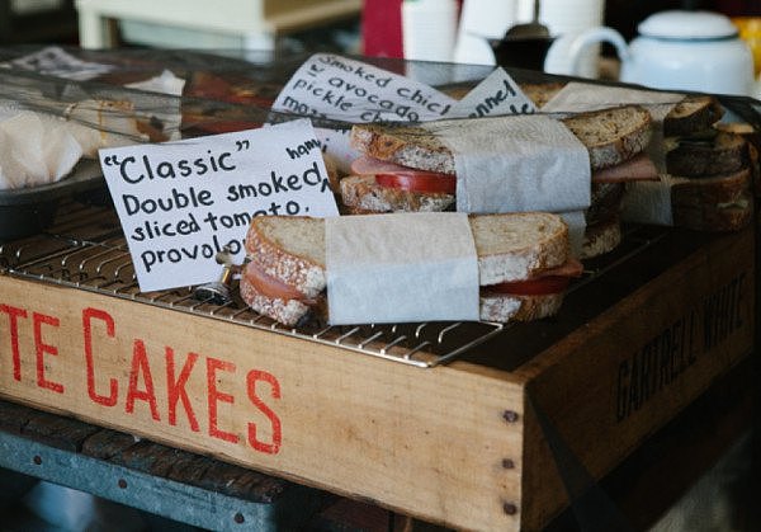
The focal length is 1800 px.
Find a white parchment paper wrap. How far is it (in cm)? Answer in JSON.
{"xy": [516, 164], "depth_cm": 104.7}
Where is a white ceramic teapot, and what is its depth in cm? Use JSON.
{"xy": [669, 53], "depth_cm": 145.9}
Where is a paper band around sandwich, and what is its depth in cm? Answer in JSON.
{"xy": [401, 268], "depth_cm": 96.9}
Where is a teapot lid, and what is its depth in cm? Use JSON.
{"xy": [688, 26], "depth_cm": 146.4}
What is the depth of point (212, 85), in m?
1.285
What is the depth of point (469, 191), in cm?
104.7
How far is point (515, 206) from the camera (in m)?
1.056
